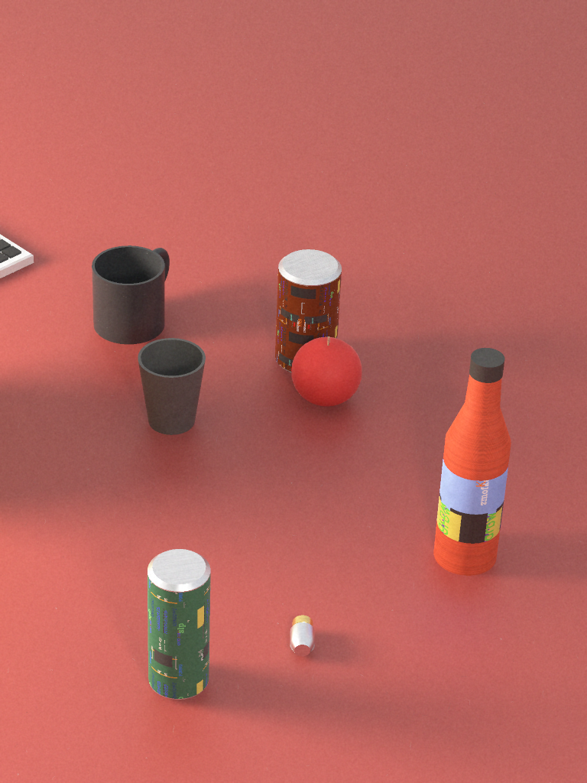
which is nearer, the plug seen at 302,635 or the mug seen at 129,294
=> The plug.
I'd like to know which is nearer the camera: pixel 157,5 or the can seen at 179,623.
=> The can seen at 179,623.
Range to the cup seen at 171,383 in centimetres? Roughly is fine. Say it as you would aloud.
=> Two hundred centimetres.
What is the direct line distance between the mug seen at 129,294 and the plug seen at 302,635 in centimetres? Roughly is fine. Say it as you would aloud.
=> Fifty-one centimetres.
